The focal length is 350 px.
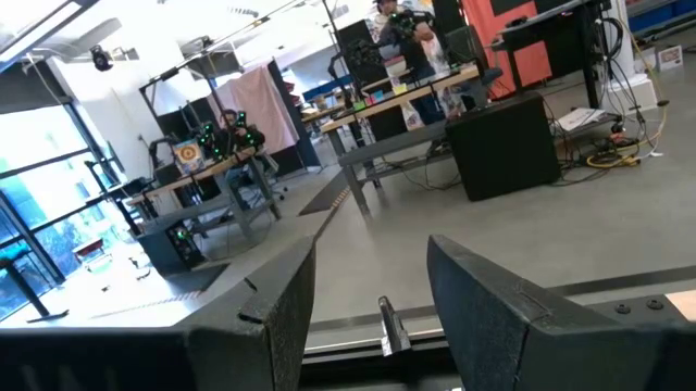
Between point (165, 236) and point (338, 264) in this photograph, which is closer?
point (338, 264)

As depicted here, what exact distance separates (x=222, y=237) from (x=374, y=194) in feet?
5.850

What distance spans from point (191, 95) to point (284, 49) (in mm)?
1401

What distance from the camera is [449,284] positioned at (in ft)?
0.287

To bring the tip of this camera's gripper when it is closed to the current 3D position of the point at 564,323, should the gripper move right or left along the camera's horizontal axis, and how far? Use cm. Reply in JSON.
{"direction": "right", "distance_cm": 2.5}

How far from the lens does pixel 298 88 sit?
193.88 inches

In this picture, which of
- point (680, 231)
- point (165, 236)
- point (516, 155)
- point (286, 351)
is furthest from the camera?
point (165, 236)

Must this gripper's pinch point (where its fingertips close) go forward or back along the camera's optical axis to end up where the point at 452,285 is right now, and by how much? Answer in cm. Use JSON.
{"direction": "back", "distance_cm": 2.3}

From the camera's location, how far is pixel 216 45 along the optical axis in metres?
4.774

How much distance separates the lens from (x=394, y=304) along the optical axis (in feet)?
5.828

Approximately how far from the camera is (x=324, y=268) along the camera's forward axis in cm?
245.4

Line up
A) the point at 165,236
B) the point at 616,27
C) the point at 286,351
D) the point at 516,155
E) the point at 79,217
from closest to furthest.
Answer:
the point at 286,351, the point at 516,155, the point at 616,27, the point at 165,236, the point at 79,217

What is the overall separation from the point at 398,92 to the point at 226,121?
5.498 ft

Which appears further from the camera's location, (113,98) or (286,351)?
(113,98)

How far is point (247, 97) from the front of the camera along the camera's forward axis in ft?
13.997

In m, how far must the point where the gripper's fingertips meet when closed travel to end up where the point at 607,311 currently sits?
0.243

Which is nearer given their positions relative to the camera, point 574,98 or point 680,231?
point 680,231

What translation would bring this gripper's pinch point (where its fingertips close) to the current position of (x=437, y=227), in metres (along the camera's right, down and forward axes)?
(0.590, 0.199, 2.226)

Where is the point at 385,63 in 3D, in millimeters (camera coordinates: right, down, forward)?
(283, -961, 2580)

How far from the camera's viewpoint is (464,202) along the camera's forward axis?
2.511 metres

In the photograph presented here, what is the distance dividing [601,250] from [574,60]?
129.23 inches

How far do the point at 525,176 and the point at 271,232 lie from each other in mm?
2281

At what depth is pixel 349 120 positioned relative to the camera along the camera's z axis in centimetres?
257.2

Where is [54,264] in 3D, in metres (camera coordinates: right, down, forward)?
(-3.167, 0.759, 3.786)

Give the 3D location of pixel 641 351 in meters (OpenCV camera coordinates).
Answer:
(0.033, 0.018, 0.039)

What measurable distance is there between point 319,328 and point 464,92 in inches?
76.38

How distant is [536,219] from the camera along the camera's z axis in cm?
196.1
